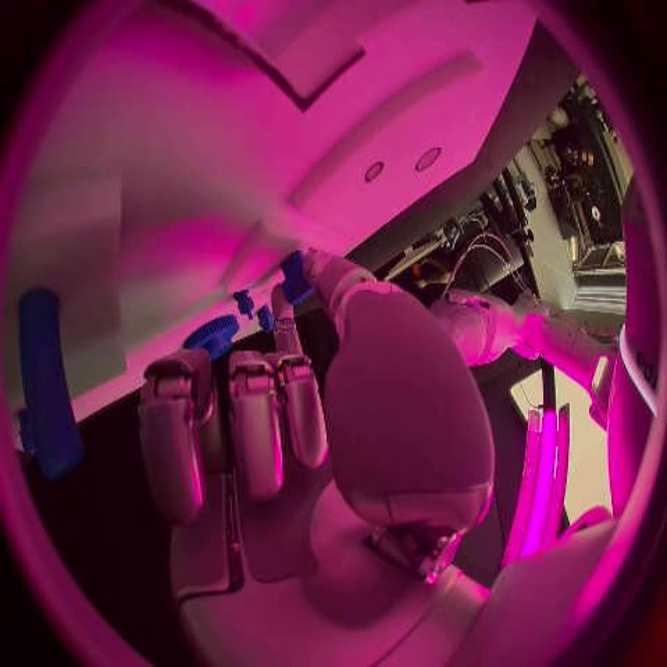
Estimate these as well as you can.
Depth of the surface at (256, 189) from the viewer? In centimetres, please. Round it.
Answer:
I'd say 7 cm.
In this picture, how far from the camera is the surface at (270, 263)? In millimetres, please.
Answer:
Around 126 mm.
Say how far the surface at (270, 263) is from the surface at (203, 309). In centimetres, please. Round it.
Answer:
I get 6 cm.
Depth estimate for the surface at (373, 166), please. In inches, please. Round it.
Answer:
I'd estimate 3 in.
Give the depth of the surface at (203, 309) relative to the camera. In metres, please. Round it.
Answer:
0.13 m or so.
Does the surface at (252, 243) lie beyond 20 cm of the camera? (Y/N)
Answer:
N
